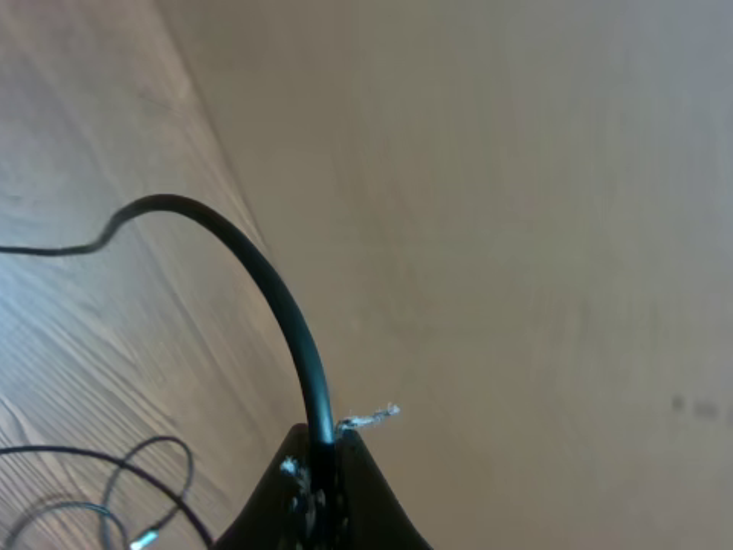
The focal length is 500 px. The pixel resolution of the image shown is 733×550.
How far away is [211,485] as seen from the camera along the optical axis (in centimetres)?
67.4

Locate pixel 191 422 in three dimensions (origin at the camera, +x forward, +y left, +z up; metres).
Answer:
(0.640, 0.232, -0.195)

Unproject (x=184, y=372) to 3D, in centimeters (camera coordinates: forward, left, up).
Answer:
(62.6, 23.6, -12.6)

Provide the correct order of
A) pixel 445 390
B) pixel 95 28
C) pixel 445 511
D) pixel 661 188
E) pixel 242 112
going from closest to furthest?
1. pixel 661 188
2. pixel 95 28
3. pixel 242 112
4. pixel 445 390
5. pixel 445 511

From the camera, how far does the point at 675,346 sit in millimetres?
511

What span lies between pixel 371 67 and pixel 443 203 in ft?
0.522

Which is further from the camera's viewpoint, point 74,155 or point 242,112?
point 242,112

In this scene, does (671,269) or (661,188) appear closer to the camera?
(661,188)

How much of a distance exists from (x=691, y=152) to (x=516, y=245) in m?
0.171

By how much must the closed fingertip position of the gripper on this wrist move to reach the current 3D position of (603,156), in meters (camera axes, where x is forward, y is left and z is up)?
(0.348, -0.213, 0.136)

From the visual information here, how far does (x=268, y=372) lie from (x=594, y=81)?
22.50 inches

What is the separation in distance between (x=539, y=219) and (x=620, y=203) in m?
0.072

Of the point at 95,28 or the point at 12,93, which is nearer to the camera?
the point at 12,93

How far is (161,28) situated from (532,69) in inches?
16.69

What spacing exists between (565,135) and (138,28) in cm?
47.1

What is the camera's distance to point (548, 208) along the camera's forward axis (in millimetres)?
491

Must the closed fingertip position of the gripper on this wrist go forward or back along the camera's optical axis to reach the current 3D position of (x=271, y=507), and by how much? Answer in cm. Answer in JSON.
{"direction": "back", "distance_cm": 3.3}

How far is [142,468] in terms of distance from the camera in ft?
1.911

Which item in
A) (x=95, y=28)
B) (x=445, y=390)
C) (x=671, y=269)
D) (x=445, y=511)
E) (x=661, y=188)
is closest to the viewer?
(x=661, y=188)

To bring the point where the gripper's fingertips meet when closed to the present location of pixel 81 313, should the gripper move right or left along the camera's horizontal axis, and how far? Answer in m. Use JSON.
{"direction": "left", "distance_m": 0.298}

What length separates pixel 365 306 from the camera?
0.702 m

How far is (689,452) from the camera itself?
0.578 metres

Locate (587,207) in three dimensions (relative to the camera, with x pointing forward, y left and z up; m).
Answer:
(0.473, -0.203, 0.063)

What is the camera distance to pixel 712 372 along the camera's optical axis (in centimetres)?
50.9

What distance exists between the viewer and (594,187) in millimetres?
460

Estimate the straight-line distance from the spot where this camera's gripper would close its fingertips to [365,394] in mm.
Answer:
757

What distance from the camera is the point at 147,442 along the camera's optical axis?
1.923 ft
